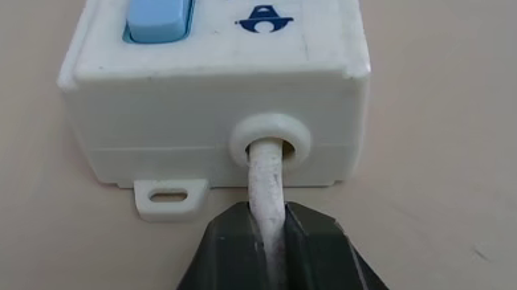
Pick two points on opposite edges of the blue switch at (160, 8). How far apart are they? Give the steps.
True size ≈ 1.2 cm
Endpoints: (129, 8), (191, 8)
Apparent size = 191 - 129 = 62 px
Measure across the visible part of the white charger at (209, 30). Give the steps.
True size ≈ 5.8 cm
Endpoints: (66, 57), (356, 3)
Apparent size = √((356 - 66)² + (57 - 3)²) = 295 px
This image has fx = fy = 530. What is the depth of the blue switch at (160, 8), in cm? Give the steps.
Distance from the camera = focal length · true size / apparent size = 530 · 1.2 / 62 = 10.3 cm
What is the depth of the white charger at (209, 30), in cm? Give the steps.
Distance from the camera = focal length · true size / apparent size = 530 · 5.8 / 295 = 10.4 cm
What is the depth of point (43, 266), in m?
0.112
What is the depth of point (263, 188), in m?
0.095
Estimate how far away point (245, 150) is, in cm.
10.4
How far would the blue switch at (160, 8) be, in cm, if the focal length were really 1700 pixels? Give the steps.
Distance from the camera = focal length · true size / apparent size = 1700 · 1.2 / 62 = 32.9 cm
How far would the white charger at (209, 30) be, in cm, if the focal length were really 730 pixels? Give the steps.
Distance from the camera = focal length · true size / apparent size = 730 · 5.8 / 295 = 14.4 cm
